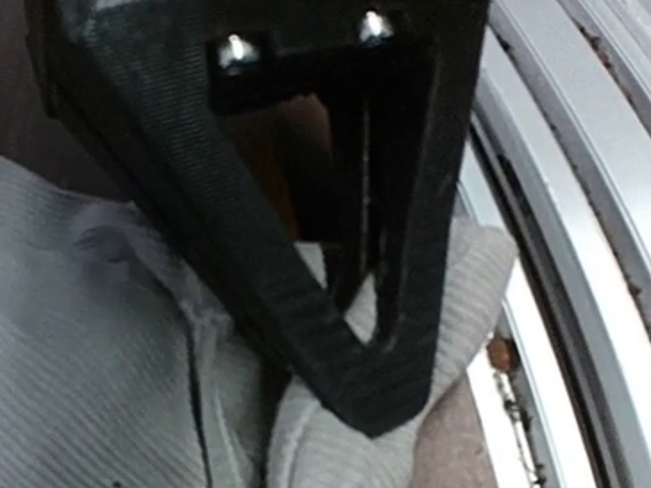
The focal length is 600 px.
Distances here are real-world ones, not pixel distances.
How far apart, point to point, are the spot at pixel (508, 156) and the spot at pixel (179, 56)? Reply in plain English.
It's about 11.2 centimetres.
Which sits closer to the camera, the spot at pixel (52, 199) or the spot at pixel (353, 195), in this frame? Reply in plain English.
Pretty sure it's the spot at pixel (353, 195).
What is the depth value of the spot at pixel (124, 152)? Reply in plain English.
Its depth is about 7.4 centimetres.
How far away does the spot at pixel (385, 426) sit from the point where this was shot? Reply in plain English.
The spot at pixel (385, 426) sits about 9.8 centimetres away.
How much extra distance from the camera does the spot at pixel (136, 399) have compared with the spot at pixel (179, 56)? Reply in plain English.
The spot at pixel (136, 399) is 3.7 centimetres farther back.
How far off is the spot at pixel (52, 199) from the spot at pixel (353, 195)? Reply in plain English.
Close to 7.7 centimetres.
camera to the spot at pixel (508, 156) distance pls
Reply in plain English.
Depth: 15.9 centimetres.
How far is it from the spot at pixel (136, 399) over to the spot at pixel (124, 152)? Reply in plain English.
Around 5.2 centimetres, point to point.
